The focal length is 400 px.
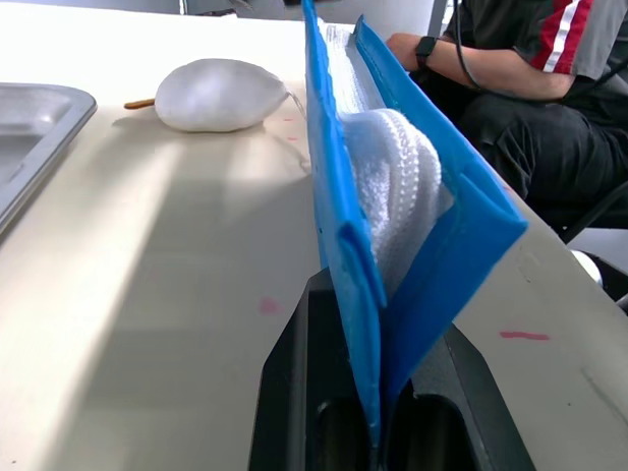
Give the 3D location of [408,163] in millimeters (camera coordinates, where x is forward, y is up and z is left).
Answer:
(65, 12, -16)

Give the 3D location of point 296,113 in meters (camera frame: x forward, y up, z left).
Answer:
(0.298, 0.091, 0.013)

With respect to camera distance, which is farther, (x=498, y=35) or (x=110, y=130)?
(x=498, y=35)

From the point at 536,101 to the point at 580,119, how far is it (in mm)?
108

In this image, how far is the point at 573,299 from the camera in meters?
0.154

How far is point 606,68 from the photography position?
790mm

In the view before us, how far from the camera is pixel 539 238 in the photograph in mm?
187

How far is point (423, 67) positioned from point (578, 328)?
80.4 centimetres

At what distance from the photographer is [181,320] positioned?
0.132 m

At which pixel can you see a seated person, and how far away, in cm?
(531,73), 75.2 cm

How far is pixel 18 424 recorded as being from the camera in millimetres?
102

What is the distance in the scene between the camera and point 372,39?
0.433 feet

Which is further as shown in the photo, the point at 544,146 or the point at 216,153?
the point at 544,146

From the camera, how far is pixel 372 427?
5.9 centimetres

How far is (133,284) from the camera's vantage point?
145mm

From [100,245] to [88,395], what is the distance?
70 millimetres

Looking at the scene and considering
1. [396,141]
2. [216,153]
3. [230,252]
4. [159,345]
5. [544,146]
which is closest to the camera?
[396,141]
